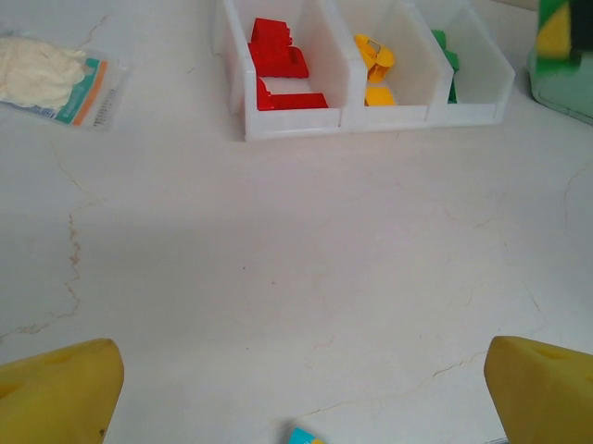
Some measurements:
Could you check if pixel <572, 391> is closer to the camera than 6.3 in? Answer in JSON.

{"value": true}

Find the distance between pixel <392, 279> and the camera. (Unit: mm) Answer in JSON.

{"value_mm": 370}

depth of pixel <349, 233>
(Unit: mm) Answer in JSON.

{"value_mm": 378}

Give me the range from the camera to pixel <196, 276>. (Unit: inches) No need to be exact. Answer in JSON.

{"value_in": 12}

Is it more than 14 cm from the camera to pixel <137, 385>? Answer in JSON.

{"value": true}

